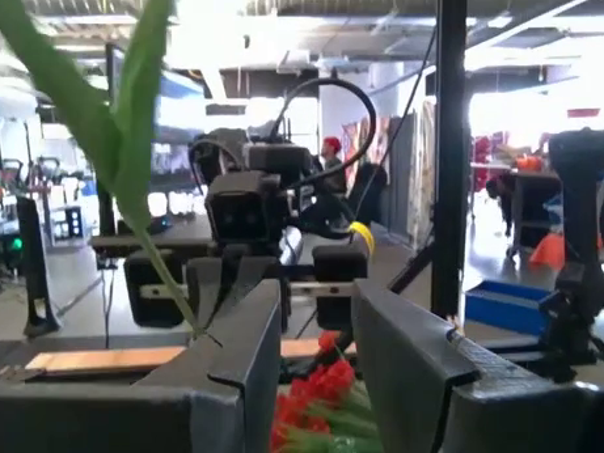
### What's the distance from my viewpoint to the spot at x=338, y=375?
~62 cm

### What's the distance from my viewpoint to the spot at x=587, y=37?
~478 cm

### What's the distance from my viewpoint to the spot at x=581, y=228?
~72 cm

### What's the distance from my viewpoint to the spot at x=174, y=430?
~3 cm

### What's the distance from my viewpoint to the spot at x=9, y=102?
~451 cm

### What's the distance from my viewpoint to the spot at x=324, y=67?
~553 cm

